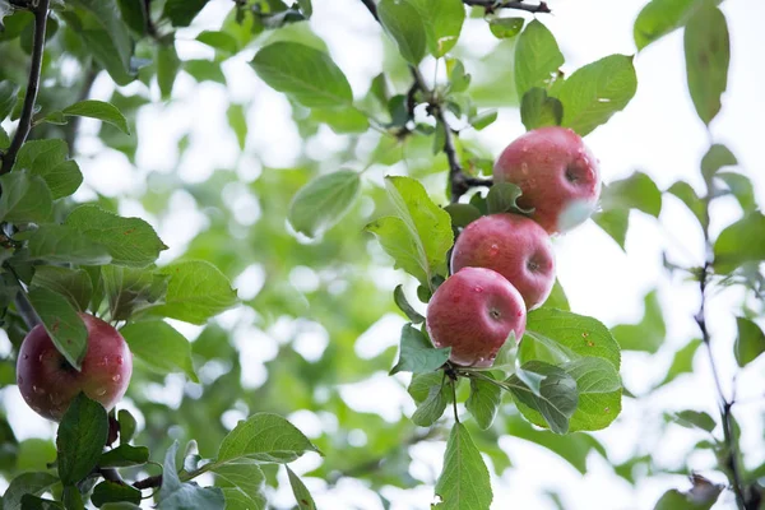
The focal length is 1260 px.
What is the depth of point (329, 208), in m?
0.99
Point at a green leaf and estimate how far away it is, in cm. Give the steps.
Position in the image: (706, 59)
Edge pixels: (706, 4), (706, 123)
Size in pixels = 123 − 4 = 119 px
Actual size ≈ 6.9 cm
Distance from the camera = focal length × actual size ÷ size in pixels = 1260 × 6.9 ÷ 119 = 73.1 cm
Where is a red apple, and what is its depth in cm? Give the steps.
Position in the image: (64, 379)
Edge pixels: (18, 381), (131, 357)
Size in pixels = √((131 − 18)² + (381 − 357)²) = 116 px
Actual size ≈ 7.0 cm
Distance from the camera = focal length × actual size ÷ size in pixels = 1260 × 7.0 ÷ 116 = 76.0 cm
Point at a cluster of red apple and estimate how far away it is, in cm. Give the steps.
Position in the image: (513, 246)
Edge pixels: (451, 358), (574, 134)
Size in pixels = √((574 − 451)² + (358 − 134)²) = 256 px
Actual size ≈ 15.7 cm
Distance from the camera = focal length × actual size ÷ size in pixels = 1260 × 15.7 ÷ 256 = 77.3 cm
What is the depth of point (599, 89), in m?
0.83
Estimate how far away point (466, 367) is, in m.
0.75
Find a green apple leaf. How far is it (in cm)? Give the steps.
Position in the image: (415, 231)
Edge pixels: (395, 177), (431, 284)
Size in pixels = √((431 − 395)² + (284 − 177)²) = 113 px
Actual size ≈ 6.8 cm
Distance from the camera = focal length × actual size ÷ size in pixels = 1260 × 6.8 ÷ 113 = 75.8 cm
